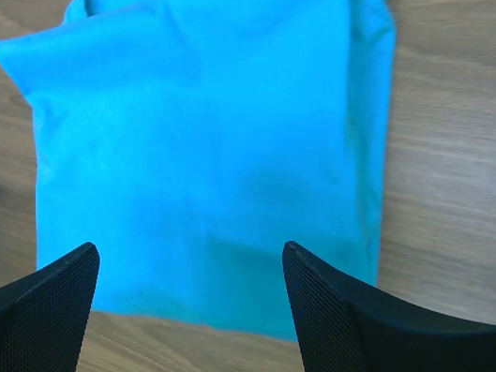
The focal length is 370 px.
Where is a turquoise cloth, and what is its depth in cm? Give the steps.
Location: (212, 114)
Edge pixels: (37, 157), (383, 157)
Apparent span = 383 - 37 = 346 px
True span ≈ 21.7 cm
Depth = focal length * true span / apparent span = 370 * 21.7 / 346 = 23.2 cm
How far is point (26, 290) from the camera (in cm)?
9.4
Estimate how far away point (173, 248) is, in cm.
21.5
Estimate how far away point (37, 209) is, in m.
0.257
